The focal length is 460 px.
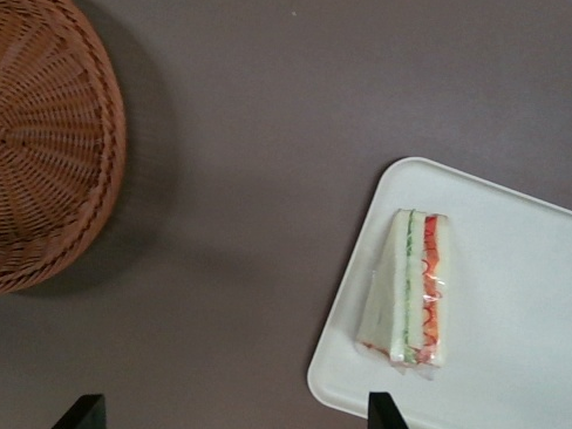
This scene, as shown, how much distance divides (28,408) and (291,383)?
28.4 cm

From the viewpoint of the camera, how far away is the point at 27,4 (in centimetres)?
39.0

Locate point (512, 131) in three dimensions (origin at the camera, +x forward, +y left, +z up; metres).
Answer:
(0.416, -0.211, 0.077)

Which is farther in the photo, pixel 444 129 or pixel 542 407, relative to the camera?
pixel 542 407

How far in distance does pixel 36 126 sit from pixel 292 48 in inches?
9.72

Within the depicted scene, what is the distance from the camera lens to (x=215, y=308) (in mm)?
461

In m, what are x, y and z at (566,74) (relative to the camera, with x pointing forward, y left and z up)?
(0.404, -0.256, 0.128)

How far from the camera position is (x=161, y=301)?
1.520 ft

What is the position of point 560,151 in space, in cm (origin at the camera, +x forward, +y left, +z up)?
(41.5, -25.7, 5.9)

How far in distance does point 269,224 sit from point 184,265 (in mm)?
95

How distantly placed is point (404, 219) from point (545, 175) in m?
0.140

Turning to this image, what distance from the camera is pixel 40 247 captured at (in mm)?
432

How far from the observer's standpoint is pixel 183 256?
1.491ft

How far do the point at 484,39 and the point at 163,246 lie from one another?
1.180 feet

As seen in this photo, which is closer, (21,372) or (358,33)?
(358,33)

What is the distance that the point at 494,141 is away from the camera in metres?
0.418

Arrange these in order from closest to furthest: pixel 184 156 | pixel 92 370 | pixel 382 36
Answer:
pixel 382 36 → pixel 184 156 → pixel 92 370

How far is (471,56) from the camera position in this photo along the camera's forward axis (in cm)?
40.8

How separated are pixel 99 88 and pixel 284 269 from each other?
230mm

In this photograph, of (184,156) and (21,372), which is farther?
(21,372)

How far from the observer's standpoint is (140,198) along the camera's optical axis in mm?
448

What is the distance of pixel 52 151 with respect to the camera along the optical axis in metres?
0.431

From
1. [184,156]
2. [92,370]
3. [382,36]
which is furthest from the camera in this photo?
[92,370]
